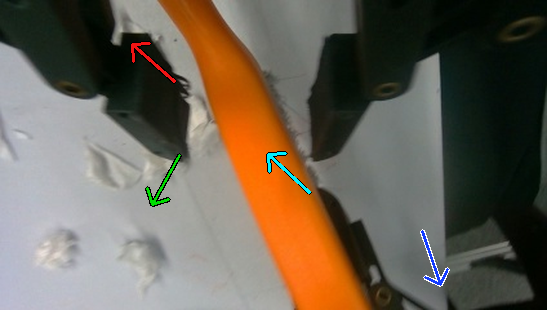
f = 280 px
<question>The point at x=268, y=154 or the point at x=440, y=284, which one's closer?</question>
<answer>point at x=268, y=154</answer>
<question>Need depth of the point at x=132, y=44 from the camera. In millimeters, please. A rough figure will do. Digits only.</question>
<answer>74</answer>
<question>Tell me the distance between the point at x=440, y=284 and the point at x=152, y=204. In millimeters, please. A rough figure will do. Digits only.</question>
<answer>285</answer>
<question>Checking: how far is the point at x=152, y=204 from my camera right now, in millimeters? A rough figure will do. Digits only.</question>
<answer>227</answer>
